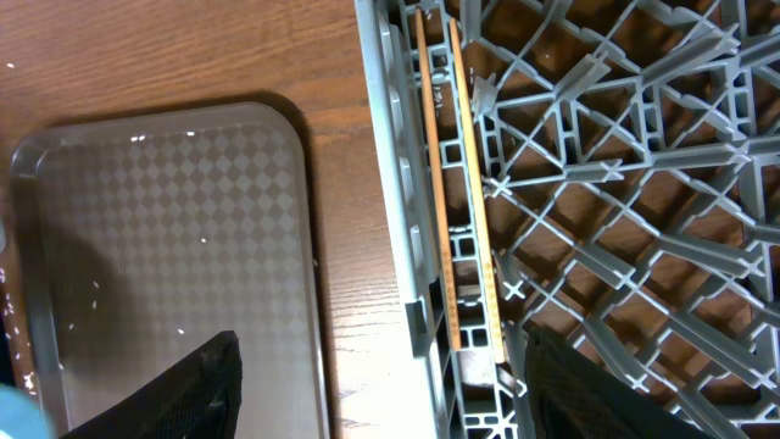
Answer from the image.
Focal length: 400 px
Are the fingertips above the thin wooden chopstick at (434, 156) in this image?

No.

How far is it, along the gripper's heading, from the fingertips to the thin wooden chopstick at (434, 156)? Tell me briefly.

Close to 19.5cm.

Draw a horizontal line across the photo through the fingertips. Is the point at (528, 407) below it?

Yes.

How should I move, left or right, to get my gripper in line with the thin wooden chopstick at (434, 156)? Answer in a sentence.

Pretty sure it's right.

